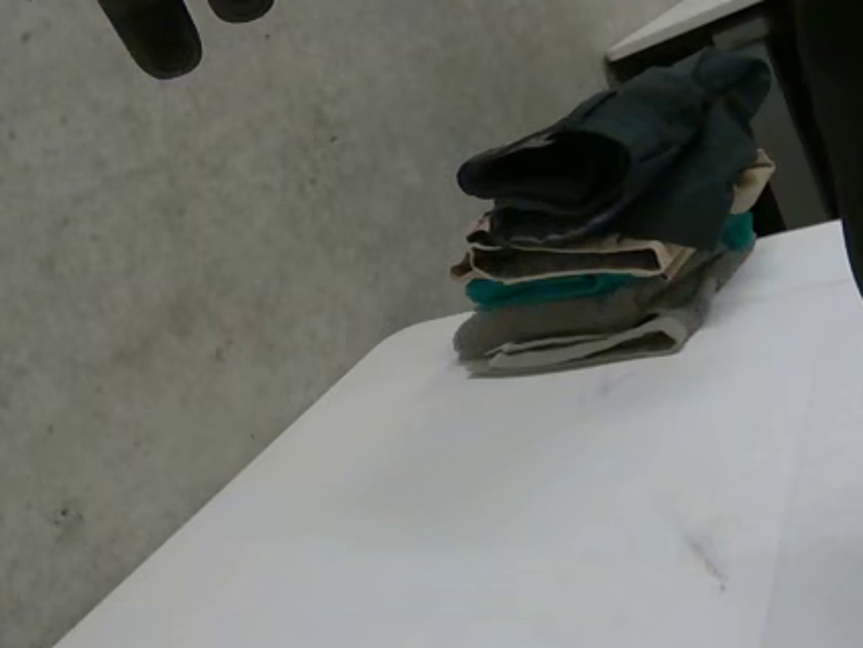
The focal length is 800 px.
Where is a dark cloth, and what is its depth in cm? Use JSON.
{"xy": [646, 159], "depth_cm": 55.9}
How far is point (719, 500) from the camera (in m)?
0.425
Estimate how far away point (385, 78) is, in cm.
111.2
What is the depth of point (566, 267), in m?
0.626
